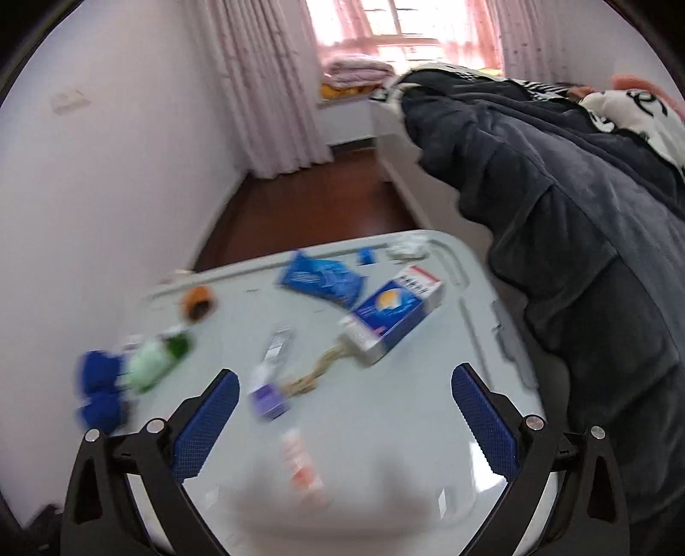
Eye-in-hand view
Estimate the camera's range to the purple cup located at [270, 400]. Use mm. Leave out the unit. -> 248
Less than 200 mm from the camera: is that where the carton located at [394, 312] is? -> No.
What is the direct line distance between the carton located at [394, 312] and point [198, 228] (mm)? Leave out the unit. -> 1197
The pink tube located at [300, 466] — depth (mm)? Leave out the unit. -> 209
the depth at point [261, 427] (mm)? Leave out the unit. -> 243
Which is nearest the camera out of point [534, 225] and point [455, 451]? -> point [455, 451]
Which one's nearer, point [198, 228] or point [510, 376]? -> point [510, 376]
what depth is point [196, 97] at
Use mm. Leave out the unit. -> 1034
